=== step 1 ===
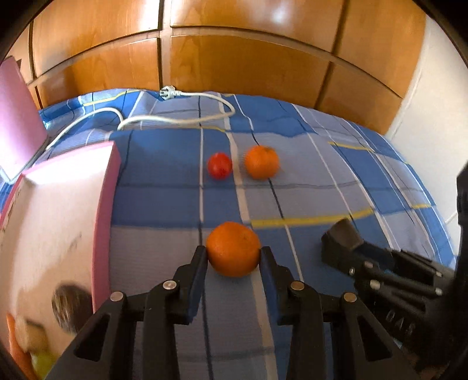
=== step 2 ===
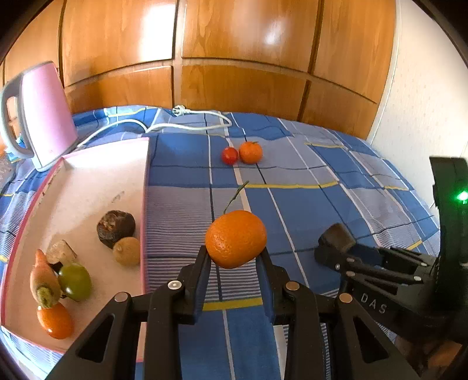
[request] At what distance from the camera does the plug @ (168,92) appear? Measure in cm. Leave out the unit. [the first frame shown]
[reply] 30.1
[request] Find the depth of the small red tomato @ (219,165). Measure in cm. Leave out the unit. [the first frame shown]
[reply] 17.2
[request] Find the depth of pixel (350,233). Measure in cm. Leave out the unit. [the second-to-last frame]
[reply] 12.5
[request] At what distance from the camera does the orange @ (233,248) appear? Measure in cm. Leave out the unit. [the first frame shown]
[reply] 10.4
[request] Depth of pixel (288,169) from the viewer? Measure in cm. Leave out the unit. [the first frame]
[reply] 20.9
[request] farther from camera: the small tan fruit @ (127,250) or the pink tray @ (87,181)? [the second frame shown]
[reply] pink tray
